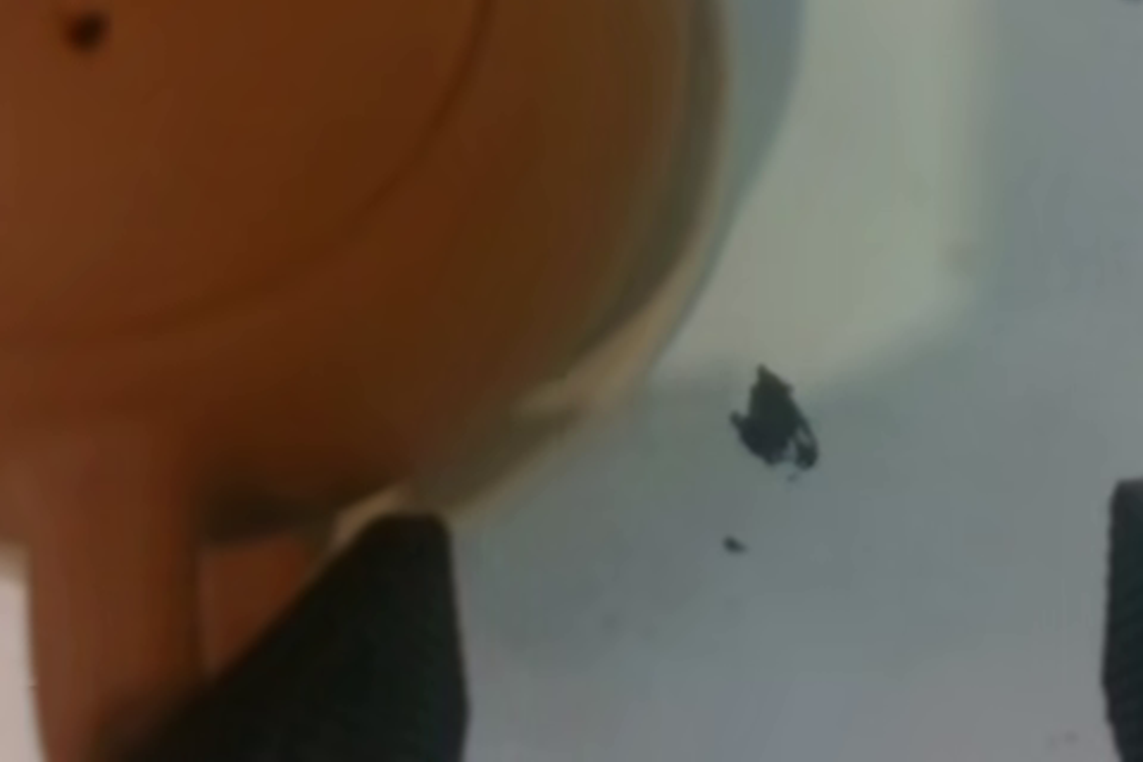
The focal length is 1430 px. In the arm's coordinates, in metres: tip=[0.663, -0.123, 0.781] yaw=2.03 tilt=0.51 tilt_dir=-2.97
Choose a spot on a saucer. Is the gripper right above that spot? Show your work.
Saucer: at (608, 372)
Where the gripper would land: (695, 516)
Offset right in the image ≈ -0.009 m
Offset up in the image ≈ 0.015 m
Image right, in the arm's axes = (cos(yaw), sin(yaw)) = (cos(2.03), sin(2.03)) = (-0.443, 0.896)
Image up, in the arm's axes = (-sin(yaw), cos(yaw)) = (-0.896, -0.443)
Move = offset right × image right + offset up × image up = -0.009 × (-0.443, 0.896) + 0.015 × (-0.896, -0.443) = (-0.009, -0.015) m
New position = tip + move = (0.663, -0.123) + (-0.009, -0.015) = (0.654, -0.138) m
Length of the move = √((-0.009)² + (-0.015)²) = 0.017 m
Lined up (within 0.02 m)? 0.017 < 0.02, so yes
